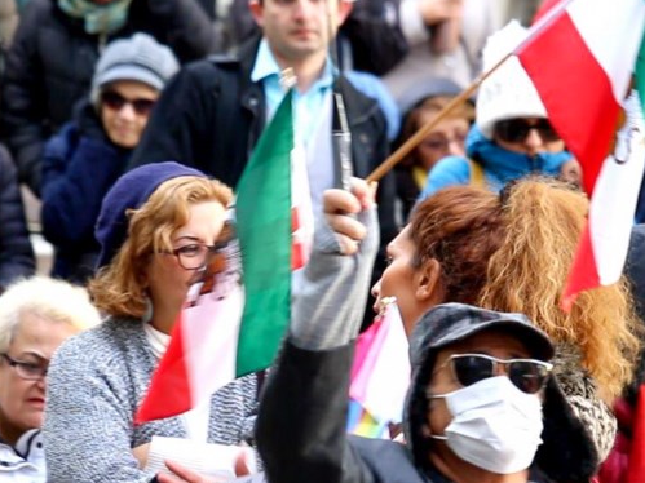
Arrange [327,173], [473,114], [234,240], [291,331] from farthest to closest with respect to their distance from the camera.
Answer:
[473,114]
[327,173]
[234,240]
[291,331]

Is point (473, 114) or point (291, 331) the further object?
point (473, 114)

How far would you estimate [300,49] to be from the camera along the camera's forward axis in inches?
573

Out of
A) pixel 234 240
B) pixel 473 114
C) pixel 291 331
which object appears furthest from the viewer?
pixel 473 114

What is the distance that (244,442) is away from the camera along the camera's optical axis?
10912mm

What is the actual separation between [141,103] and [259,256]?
617 cm

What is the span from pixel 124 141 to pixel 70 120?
1043mm

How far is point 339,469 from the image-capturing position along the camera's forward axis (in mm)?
8517

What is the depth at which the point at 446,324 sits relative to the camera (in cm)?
930

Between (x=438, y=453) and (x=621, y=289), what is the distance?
1.86m

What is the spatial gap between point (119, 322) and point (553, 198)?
3.64 ft

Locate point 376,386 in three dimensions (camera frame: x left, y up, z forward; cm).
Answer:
(-13, -34, 1079)

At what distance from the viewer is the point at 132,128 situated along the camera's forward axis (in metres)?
15.4

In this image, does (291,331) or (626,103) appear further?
(626,103)

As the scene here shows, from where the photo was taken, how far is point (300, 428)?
328 inches

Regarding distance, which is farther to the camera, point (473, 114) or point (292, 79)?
point (473, 114)

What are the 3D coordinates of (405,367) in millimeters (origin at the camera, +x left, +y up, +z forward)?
(-195, -297, 10748)

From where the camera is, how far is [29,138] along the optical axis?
16.5m

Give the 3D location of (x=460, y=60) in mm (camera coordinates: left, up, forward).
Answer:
(-539, 708, 17797)

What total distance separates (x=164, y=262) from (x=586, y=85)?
47.8 inches

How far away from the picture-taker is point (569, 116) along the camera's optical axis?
1050cm

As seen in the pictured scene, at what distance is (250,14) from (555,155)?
12.2ft

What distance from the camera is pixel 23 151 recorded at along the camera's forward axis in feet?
54.1
